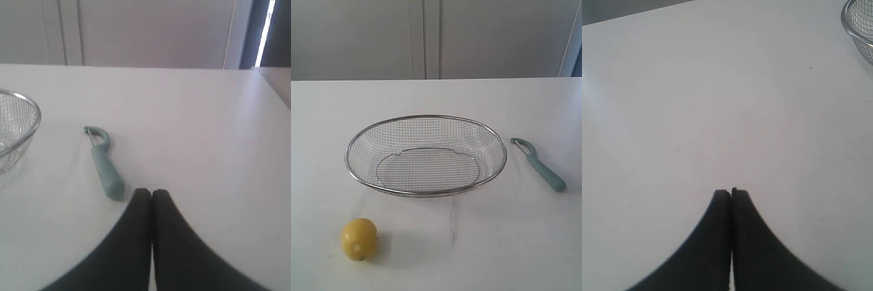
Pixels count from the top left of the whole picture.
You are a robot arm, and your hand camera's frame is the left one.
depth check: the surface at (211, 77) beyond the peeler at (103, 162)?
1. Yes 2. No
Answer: 1. Yes
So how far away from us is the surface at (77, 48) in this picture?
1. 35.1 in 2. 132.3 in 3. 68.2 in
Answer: 1. 35.1 in
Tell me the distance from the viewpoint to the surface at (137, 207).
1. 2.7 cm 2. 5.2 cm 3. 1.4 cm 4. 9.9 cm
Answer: 4. 9.9 cm
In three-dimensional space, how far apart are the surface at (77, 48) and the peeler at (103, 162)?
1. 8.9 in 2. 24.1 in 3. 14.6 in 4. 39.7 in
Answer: 2. 24.1 in
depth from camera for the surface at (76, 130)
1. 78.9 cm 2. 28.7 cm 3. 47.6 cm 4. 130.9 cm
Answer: 3. 47.6 cm
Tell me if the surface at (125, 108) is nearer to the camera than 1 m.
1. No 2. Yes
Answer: 2. Yes
